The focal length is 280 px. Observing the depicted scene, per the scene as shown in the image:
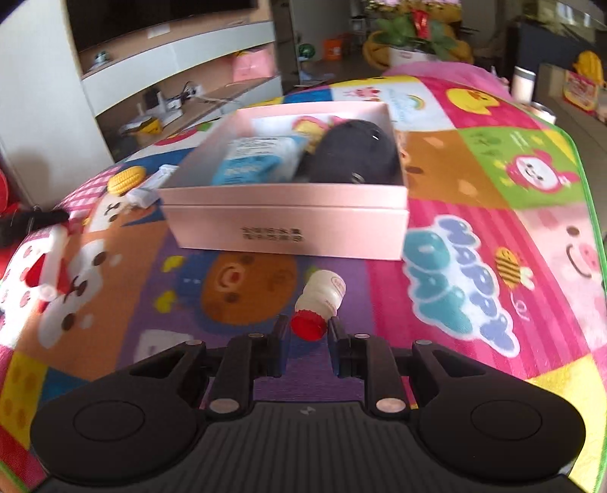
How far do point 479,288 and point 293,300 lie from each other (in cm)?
15.0

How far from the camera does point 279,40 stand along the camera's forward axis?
1.942 m

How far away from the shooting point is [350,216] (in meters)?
0.193

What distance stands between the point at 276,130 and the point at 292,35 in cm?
257.1

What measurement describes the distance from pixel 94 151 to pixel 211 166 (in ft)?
3.632

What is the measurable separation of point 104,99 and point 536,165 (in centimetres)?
148.8

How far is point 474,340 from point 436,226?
11.9cm

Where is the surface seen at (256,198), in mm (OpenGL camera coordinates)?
(-36, 41, -197)

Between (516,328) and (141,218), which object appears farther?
(141,218)

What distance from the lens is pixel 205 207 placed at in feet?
0.686

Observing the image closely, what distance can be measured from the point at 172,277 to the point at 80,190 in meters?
0.391

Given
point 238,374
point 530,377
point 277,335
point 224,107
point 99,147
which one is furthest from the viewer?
point 224,107

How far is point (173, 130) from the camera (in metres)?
1.334

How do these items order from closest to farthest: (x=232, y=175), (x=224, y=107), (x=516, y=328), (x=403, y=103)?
(x=516, y=328) → (x=232, y=175) → (x=403, y=103) → (x=224, y=107)

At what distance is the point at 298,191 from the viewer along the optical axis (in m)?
0.187

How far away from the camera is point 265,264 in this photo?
0.764ft

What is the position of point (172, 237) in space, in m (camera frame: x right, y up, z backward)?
(-0.141, 0.019, -0.272)

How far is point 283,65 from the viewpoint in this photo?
2116mm

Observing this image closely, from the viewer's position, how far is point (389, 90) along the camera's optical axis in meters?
0.482

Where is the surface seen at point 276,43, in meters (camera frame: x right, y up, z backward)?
(-0.260, 1.808, -1.897)

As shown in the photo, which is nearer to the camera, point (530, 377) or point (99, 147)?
point (530, 377)

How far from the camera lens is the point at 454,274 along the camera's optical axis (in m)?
0.205

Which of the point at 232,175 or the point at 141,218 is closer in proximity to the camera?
the point at 232,175
